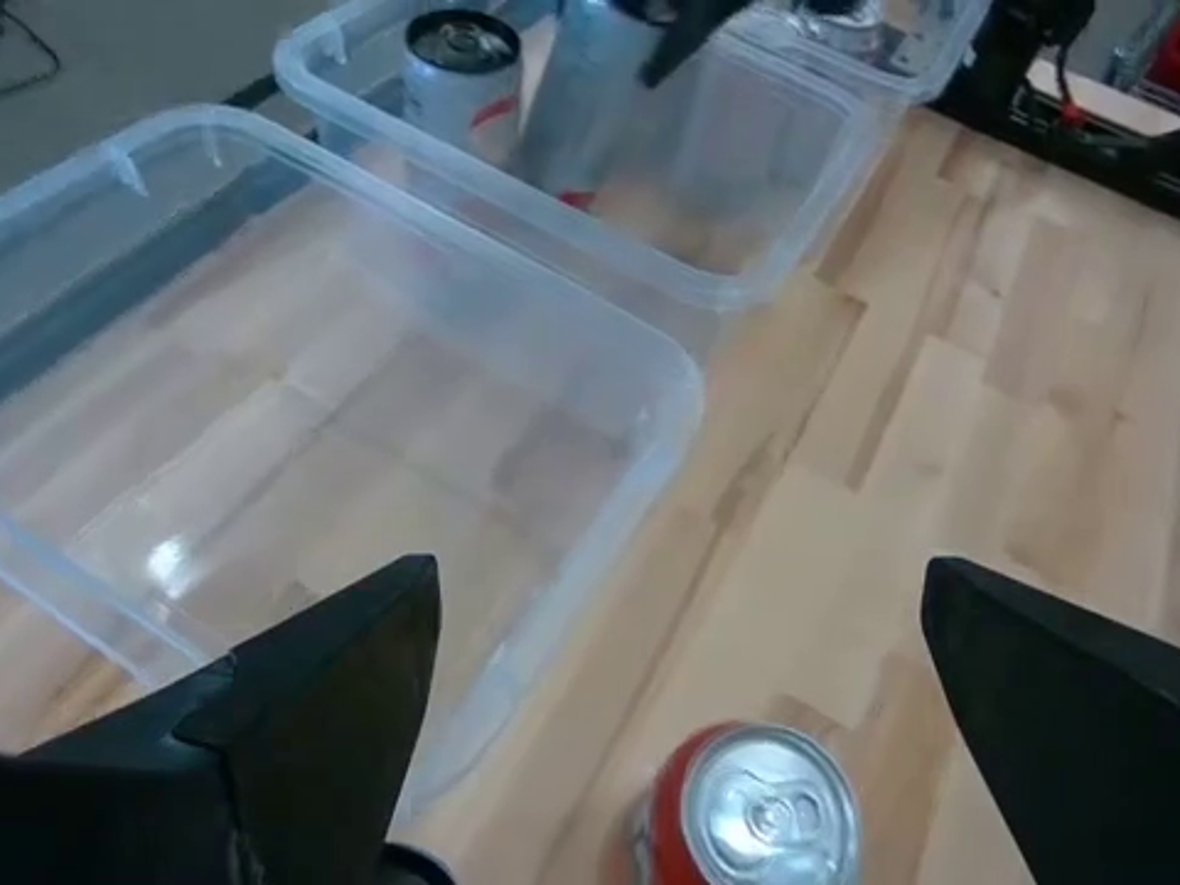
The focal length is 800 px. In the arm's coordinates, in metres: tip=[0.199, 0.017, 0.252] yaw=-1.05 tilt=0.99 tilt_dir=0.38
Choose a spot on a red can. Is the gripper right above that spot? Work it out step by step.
Red can: at (755, 800)
Going straight down, the gripper lands at: (514, 872)
Error right in the picture ≈ 0.060 m
Error up in the picture ≈ 0.004 m
Picture right, in the arm's axes = (cos(yaw), sin(yaw)) = (cos(-1.05), sin(-1.05)) = (0.498, -0.867)
Picture up, in the arm's axes = (-sin(yaw), cos(yaw)) = (0.867, 0.498)
Move = error right × picture right + error up × picture up = 0.060 × (0.498, -0.867) + 0.004 × (0.867, 0.498) = (0.033, -0.050) m
Goal = tip + move = (0.199, 0.017) + (0.033, -0.050) = (0.232, -0.033) m
Length of the move = √(0.033² + (-0.050)²) = 0.060 m
Lined up (within 0.02 m)? 0.060 ≥ 0.02, so no
